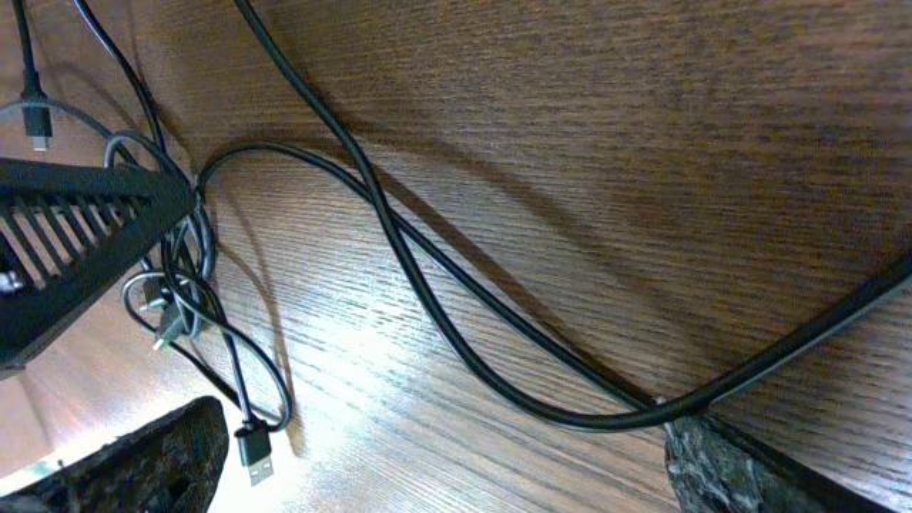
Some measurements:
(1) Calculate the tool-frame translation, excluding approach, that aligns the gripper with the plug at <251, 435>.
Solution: Left: 0.095 m, then down: 0.096 m.
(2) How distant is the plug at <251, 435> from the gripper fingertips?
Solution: Approx. 0.161 m.
